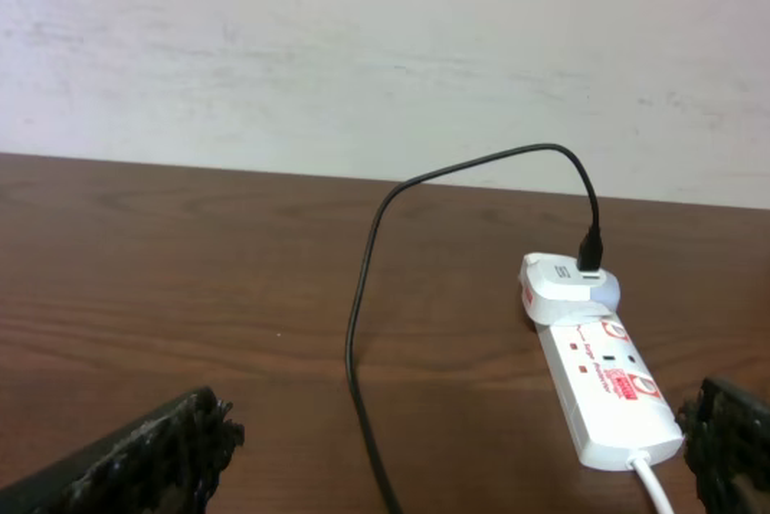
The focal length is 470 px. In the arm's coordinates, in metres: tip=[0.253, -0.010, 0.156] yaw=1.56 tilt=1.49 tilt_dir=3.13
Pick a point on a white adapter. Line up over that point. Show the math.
White adapter: at (626, 432)
Where the gripper would land: below the image
Gap right in the image ≈ 0.114 m
Gap up in the image ≈ 0.123 m
Image right, in the arm's axes = (cos(yaw), sin(yaw)) = (cos(1.56), sin(1.56)) = (0.011, 1.000)
Image up, in the arm's axes = (-sin(yaw), cos(yaw)) = (-1.000, 0.011)
Move = gap right × image right + gap up × image up = 0.114 × (0.011, 1.000) + 0.123 × (-1.000, 0.011) = (-0.122, 0.115) m
Goal = tip + move = (0.253, -0.010) + (-0.122, 0.115) = (0.131, 0.105) m
Distance to move = √((-0.122)² + 0.115²) = 0.168 m
Lined up to begin with (within 0.02 m)? 0.168 ≥ 0.02, so no
